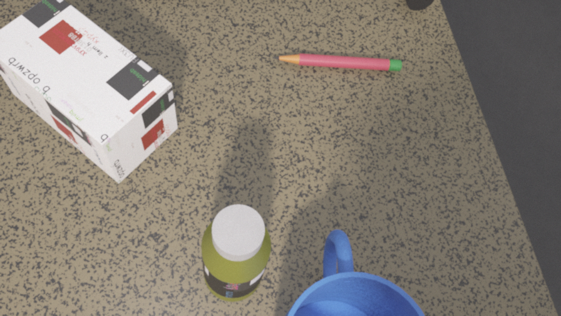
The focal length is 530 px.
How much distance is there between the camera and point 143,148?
0.41 metres

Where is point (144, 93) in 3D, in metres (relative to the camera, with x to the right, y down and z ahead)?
(-0.096, -0.046, 0.371)

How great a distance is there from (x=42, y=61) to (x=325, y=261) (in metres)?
0.24

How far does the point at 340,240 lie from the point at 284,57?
0.649ft

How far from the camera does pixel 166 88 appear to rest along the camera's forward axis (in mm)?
376

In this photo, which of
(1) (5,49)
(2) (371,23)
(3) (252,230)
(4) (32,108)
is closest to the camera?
(3) (252,230)

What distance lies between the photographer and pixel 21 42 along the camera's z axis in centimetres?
37.8

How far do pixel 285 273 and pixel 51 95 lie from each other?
0.21 meters

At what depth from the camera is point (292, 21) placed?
0.50 m

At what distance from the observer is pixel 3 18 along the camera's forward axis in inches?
18.37

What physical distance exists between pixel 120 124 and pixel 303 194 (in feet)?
0.51

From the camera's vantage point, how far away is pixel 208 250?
1.038 feet

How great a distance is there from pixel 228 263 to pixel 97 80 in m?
0.16

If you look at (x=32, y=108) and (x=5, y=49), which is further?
(x=32, y=108)

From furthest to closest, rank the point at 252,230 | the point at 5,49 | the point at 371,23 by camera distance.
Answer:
the point at 371,23
the point at 5,49
the point at 252,230

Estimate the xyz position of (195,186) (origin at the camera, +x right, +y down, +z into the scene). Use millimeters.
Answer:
(-67, 23, 420)

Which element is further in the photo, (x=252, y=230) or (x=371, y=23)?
(x=371, y=23)

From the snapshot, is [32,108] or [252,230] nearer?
[252,230]

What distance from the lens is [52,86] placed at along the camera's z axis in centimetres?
36.6

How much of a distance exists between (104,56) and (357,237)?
23.5 cm

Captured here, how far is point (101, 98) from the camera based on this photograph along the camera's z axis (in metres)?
0.37

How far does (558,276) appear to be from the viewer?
1.43 meters

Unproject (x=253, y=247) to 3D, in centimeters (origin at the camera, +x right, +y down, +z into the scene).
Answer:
(-1.5, 5.0, 29.6)
